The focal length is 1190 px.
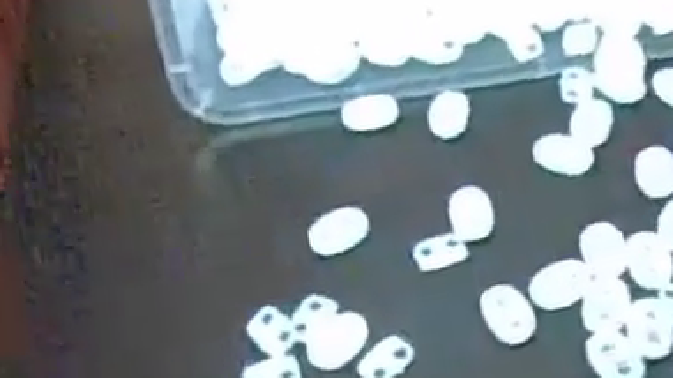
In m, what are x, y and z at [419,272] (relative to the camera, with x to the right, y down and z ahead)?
(0.030, 0.030, 0.429)

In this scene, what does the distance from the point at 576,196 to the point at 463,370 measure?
0.273 feet

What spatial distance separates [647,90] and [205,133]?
0.584 ft

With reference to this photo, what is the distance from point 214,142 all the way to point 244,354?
0.326 ft

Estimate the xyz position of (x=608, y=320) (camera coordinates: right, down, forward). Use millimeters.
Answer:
(93, 45, 403)

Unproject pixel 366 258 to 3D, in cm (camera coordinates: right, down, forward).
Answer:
(1.1, 2.6, 43.9)

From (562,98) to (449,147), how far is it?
0.168 feet

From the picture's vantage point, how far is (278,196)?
1.513ft

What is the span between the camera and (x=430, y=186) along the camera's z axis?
0.456 metres

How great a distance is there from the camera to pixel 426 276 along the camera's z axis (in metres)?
0.428

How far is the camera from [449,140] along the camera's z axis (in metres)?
0.470

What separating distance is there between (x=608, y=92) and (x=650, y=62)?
0.074ft

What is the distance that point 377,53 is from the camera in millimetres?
492

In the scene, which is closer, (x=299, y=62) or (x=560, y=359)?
(x=560, y=359)

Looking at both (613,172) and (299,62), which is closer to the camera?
(613,172)

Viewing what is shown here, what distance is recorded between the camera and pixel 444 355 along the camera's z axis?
1.332 ft

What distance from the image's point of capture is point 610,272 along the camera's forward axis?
41.4 centimetres

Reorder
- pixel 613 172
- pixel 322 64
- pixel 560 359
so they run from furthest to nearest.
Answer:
pixel 322 64 → pixel 613 172 → pixel 560 359

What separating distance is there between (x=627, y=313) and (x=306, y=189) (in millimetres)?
133

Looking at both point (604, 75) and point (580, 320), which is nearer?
point (580, 320)

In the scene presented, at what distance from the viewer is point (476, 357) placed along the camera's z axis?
1.327 feet

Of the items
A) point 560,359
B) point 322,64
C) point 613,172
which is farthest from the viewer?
point 322,64

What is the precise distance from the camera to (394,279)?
1.407ft
